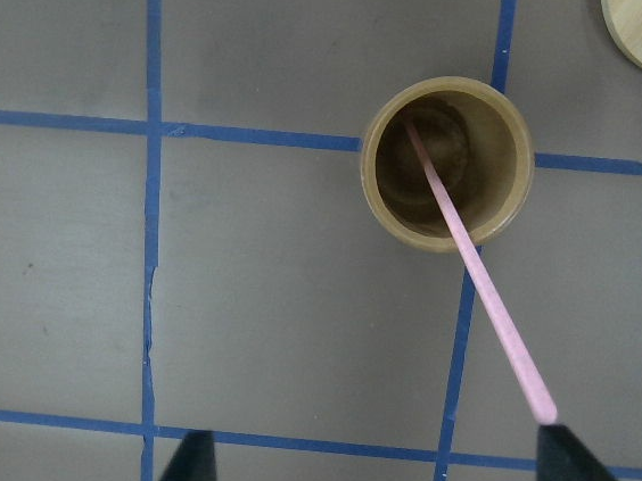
Q1. I'd like the distance from the camera to the surface at (x=18, y=322). Answer in mm. Answer in JSON.
A1. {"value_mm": 420}

Q2. How far is the surface at (x=33, y=148) from where the picture was taken? Answer in mm. Answer in JSON.
A2. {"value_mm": 392}

Q3. whether the surface at (x=480, y=99) is farther from the viewer than the surface at (x=536, y=104)
Answer in JSON.
A3. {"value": false}

Q4. Would you say the surface at (x=8, y=301) sits under 200 mm away from the camera? Answer in JSON.
A4. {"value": false}

